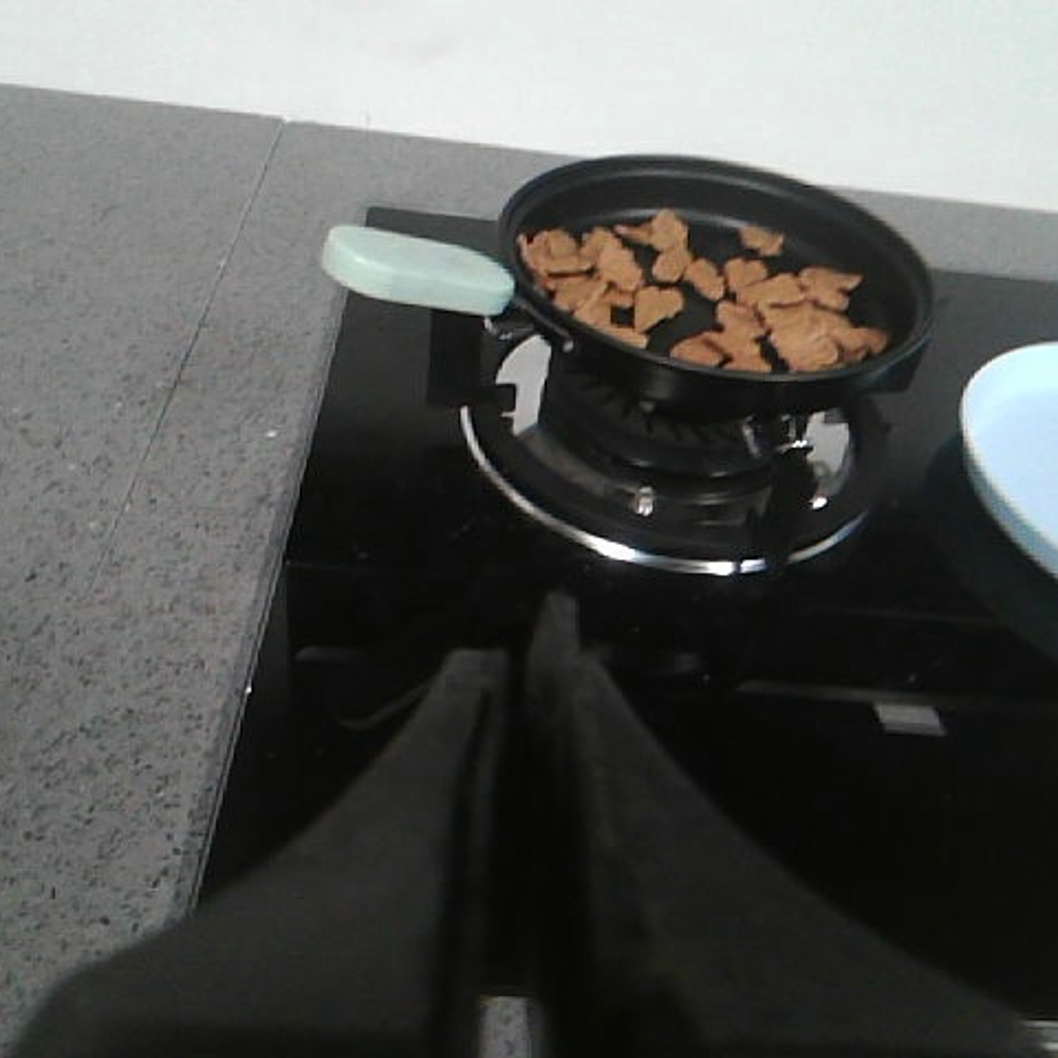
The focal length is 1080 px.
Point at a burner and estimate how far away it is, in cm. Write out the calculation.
Location: (644, 486)
Edges: (463, 427), (867, 505)
Size in pixels = √((867 - 463)² + (505 - 427)²) = 411 px
True size ≈ 16.4 cm
Depth = focal length × true size / size in pixels = 1080 × 16.4 / 411 = 43.1 cm
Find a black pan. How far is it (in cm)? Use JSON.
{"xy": [580, 197], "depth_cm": 45.2}
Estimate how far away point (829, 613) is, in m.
0.393
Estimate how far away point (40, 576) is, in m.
0.368
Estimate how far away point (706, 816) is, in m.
0.084
